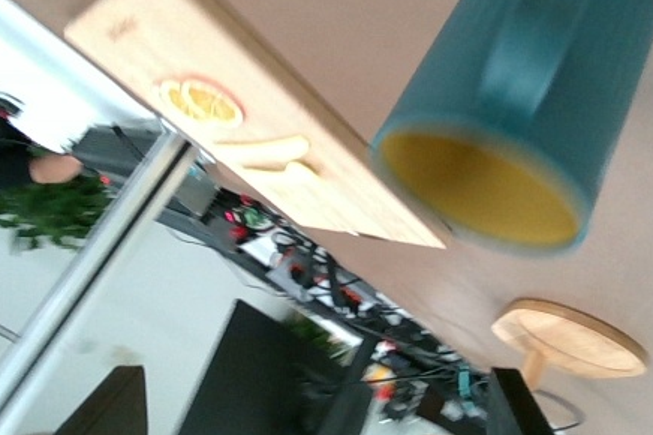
Looking at the gripper, is the handle near <533, 39> off to its left or its right?
right

How far must you still advance to be level with the handle near <533, 39>?
0.020 m

Based on the hand-eye camera, up or down to aim at the handle near <533, 39>?
up

